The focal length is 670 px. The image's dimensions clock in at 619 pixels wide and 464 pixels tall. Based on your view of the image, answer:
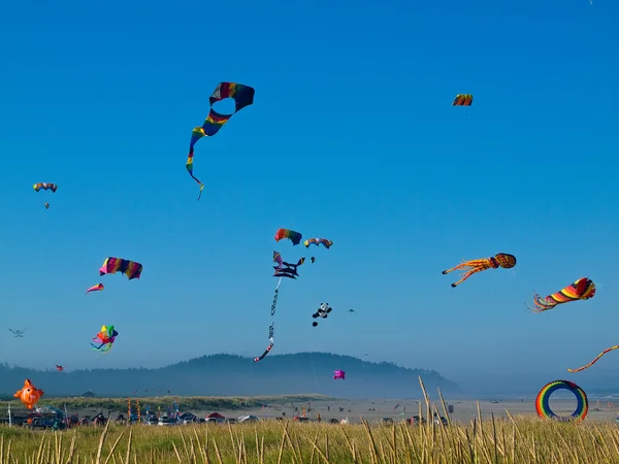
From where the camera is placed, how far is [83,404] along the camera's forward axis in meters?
61.8

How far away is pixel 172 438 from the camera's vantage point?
19391 millimetres

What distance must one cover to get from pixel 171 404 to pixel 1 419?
22965mm

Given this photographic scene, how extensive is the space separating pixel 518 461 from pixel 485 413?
53.8 metres

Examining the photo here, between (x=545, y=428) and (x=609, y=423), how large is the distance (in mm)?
1811

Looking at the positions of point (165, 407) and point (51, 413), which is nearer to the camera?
point (51, 413)

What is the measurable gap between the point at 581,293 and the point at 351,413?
159ft

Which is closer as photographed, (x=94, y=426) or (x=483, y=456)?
(x=483, y=456)

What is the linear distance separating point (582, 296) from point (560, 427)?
162 inches

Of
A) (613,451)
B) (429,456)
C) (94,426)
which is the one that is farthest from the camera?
(94,426)

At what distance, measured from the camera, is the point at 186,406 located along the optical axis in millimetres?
67000

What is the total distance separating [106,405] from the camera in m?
59.9

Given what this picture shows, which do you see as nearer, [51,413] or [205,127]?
[205,127]

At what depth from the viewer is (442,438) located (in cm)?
425

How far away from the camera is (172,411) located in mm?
58594

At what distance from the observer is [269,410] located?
7038 cm

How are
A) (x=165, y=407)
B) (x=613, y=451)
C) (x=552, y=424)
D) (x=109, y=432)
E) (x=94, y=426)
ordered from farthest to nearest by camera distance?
(x=165, y=407) > (x=94, y=426) > (x=109, y=432) > (x=552, y=424) > (x=613, y=451)

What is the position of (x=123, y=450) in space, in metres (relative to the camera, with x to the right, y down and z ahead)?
(-4.88, 5.72, 17.62)

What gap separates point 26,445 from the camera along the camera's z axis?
18.2 meters

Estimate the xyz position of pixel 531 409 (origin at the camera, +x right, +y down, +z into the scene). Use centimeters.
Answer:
(2231, 1786, 6750)

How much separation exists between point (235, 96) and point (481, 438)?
50.0 ft

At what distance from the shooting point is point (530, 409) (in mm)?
67562

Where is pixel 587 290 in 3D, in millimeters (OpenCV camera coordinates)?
(7995, 1676, 19344)
